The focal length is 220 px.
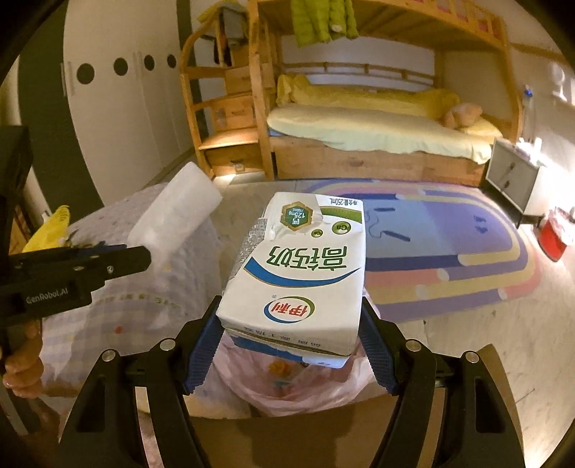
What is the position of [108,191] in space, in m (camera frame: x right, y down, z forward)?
(-1.231, -0.362, 1.093)

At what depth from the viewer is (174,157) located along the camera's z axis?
1.837 m

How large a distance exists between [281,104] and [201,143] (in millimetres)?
776

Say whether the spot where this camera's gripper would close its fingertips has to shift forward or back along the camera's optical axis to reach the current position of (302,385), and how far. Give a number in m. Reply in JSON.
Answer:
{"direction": "forward", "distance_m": 0.133}

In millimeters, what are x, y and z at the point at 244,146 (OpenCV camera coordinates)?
(-295, -639, 1323)

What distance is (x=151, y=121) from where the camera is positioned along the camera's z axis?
55.65 inches

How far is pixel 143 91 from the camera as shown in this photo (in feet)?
3.920

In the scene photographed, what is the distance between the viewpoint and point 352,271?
10.8cm

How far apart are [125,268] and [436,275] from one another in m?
0.875

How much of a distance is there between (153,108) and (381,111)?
1.960m

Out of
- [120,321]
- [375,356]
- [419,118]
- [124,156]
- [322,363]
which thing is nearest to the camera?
[375,356]

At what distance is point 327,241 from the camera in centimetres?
12.9

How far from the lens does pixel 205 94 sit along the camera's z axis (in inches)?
82.61

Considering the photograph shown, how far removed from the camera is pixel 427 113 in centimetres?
160.4

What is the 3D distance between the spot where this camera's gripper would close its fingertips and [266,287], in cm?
3.1

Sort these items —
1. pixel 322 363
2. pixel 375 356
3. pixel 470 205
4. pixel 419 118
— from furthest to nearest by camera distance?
1. pixel 419 118
2. pixel 470 205
3. pixel 322 363
4. pixel 375 356

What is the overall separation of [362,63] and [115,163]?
8.370ft

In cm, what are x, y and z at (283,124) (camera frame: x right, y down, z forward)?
(-3.9, -65.6, 108.1)

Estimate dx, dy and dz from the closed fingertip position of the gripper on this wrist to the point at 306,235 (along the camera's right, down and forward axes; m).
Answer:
(0.009, -0.042, 0.007)

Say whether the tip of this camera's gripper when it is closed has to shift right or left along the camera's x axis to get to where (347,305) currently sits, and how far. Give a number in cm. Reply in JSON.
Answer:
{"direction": "right", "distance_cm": 2.4}

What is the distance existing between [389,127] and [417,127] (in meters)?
0.291

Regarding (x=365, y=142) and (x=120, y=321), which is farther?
(x=365, y=142)

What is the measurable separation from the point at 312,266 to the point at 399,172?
1340 millimetres

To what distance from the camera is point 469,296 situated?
0.596m

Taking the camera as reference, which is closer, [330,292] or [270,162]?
[330,292]

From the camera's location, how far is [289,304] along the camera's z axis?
97mm

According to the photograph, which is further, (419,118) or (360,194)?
(419,118)
